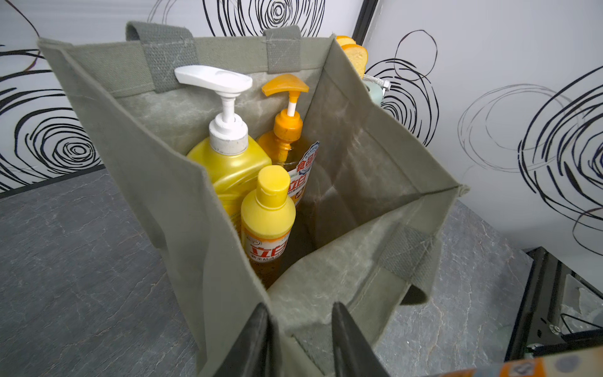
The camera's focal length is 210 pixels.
The image puts the spot at (247, 330) at a depth of three inches.
In this photo, of the spot at (494, 240) and the amber orange-pump bottle seen at (287, 137), the one closer to the camera is the amber orange-pump bottle seen at (287, 137).
Comparing how far the spot at (547, 239) and the small orange yellow-capped bottle seen at (267, 215) are from the camera, the nearer is the small orange yellow-capped bottle seen at (267, 215).
The yellow white-pump bottle seen at (228, 163) has a depth from the camera of eight inches.
Compared with the spot at (197, 102), the spot at (429, 338) is farther from the lens by seven inches.
The spot at (113, 80) sits five inches from the camera.
The camera sees the spot at (548, 174) at a depth of nineteen inches.
